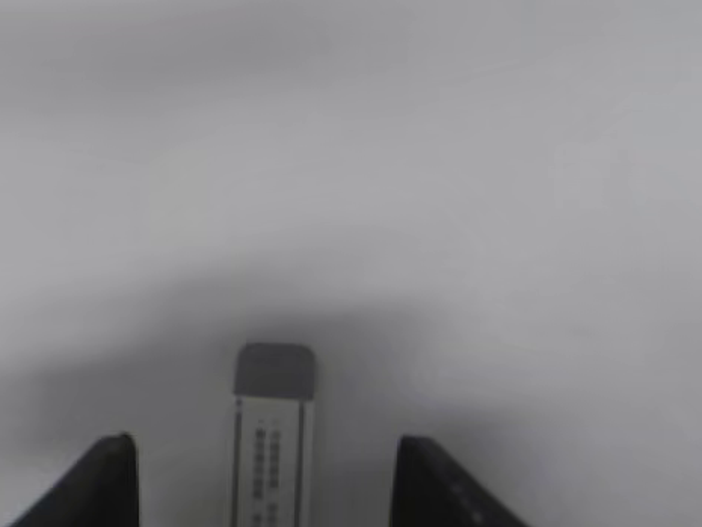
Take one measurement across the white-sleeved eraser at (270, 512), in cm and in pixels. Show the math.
True size ≈ 1.5 cm
Edges: (230, 510), (310, 515)
Apparent size = √((310 − 230)² + (515 − 510)²) = 80 px
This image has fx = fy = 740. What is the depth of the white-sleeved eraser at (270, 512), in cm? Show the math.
Depth = focal length × true size ÷ apparent size = 740 × 1.5 ÷ 80 = 13.9 cm
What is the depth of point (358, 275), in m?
0.145
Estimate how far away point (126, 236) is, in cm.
14.6
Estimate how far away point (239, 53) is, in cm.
14.3
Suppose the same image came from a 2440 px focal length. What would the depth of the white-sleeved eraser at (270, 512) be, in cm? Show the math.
Depth = focal length × true size ÷ apparent size = 2440 × 1.5 ÷ 80 = 45.8 cm
